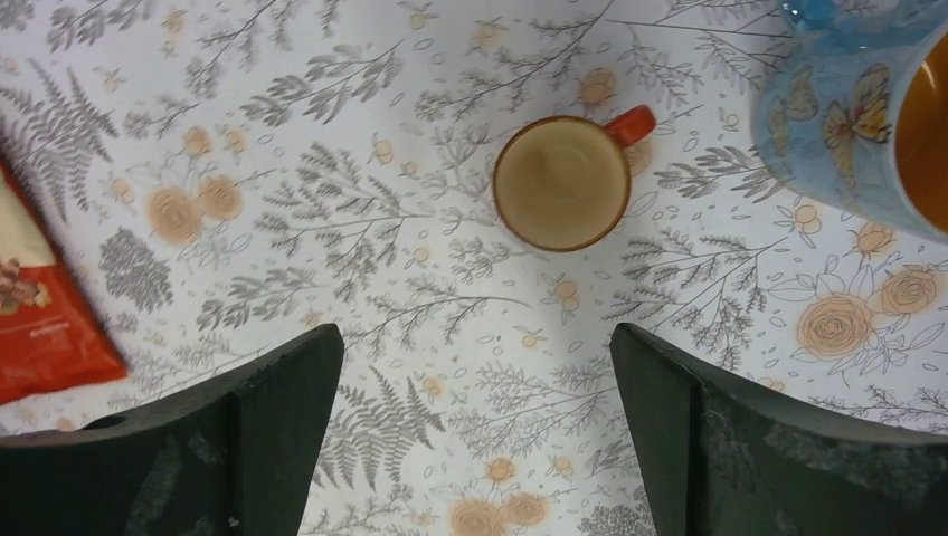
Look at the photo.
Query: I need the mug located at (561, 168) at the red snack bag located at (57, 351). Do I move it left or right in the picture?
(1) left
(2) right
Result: 1
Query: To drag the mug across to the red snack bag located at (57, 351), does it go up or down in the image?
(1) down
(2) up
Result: 1
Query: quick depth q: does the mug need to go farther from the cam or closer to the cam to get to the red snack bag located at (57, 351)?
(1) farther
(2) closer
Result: 1
